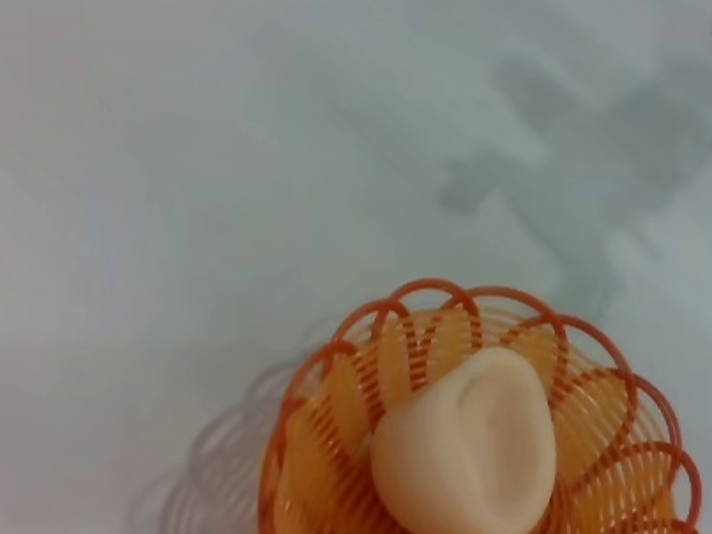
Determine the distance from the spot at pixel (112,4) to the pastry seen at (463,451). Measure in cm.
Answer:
About 24.1 cm.
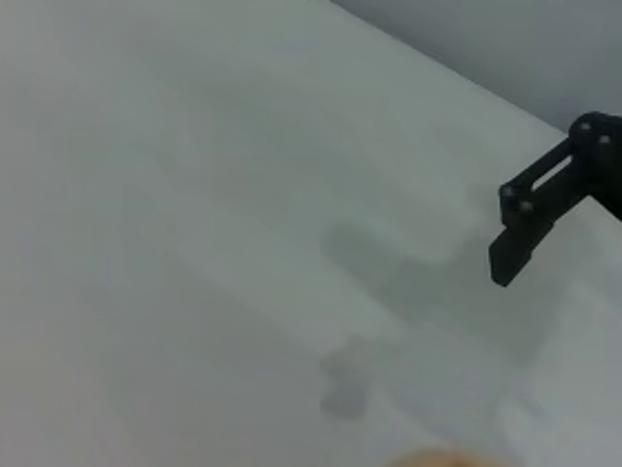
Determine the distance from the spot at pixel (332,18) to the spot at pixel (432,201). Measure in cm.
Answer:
About 22.8 cm.
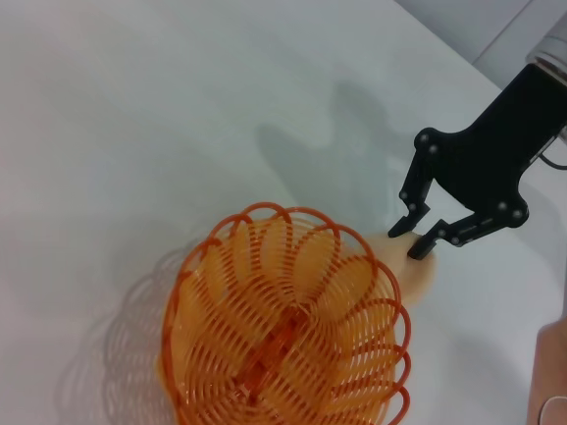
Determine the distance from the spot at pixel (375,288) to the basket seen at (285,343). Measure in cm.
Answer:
About 7.1 cm.
